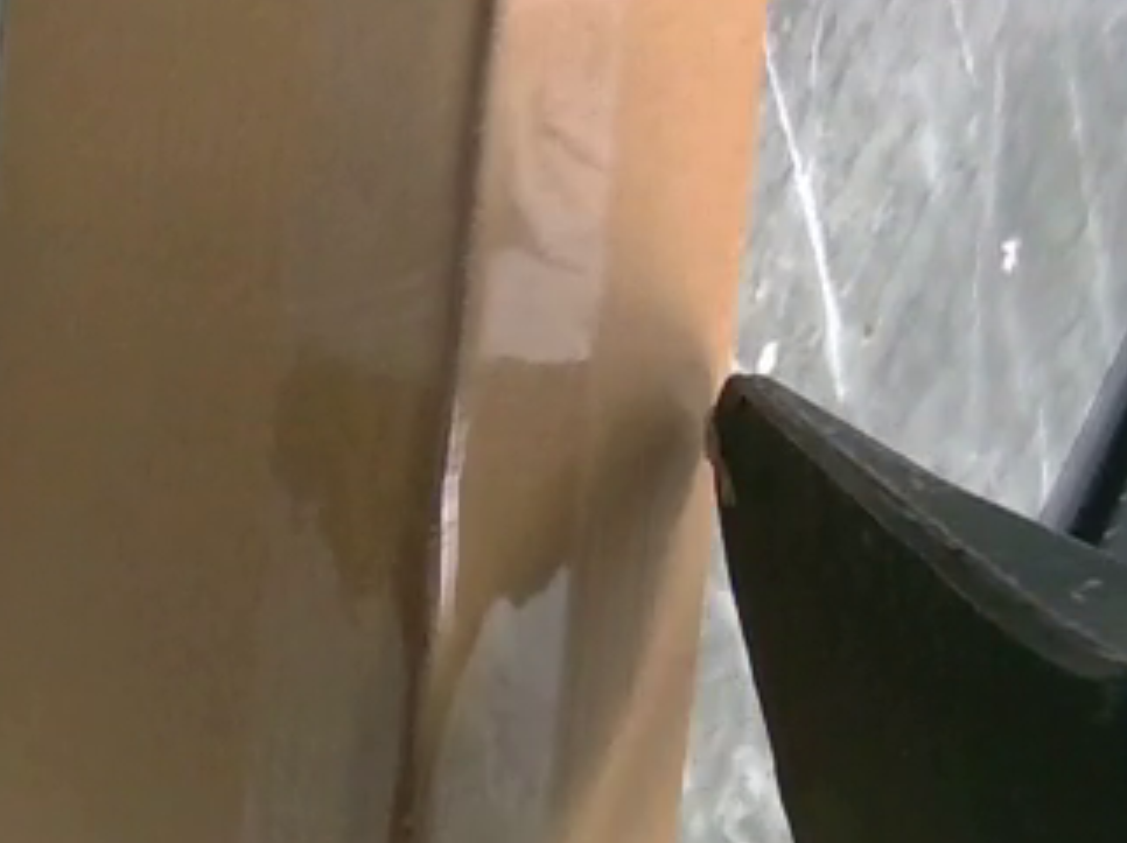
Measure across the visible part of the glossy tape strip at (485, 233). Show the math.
True size ≈ 3.3 cm
Edge pixels: (294, 220), (612, 243)
Apparent size = √((612 − 294)² + (243 − 220)²) = 319 px
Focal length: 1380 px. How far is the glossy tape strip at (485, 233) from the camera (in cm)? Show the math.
Depth = focal length × true size ÷ apparent size = 1380 × 3.3 ÷ 319 = 14.3 cm
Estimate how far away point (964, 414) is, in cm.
36.4
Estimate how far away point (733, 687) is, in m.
0.311
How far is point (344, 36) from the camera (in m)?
0.140
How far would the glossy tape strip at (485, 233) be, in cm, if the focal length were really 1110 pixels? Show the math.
Depth = focal length × true size ÷ apparent size = 1110 × 3.3 ÷ 319 = 11.5 cm
